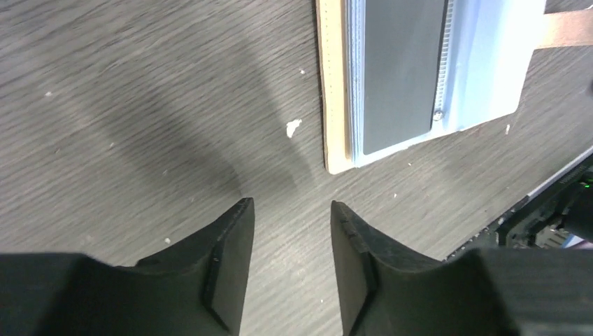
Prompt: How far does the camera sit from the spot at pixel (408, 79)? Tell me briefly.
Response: Approximately 15.9 cm.

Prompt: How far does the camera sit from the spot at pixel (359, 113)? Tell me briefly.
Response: Approximately 15.3 cm.

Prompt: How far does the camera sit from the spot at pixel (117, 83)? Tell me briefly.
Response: Approximately 11.3 cm.

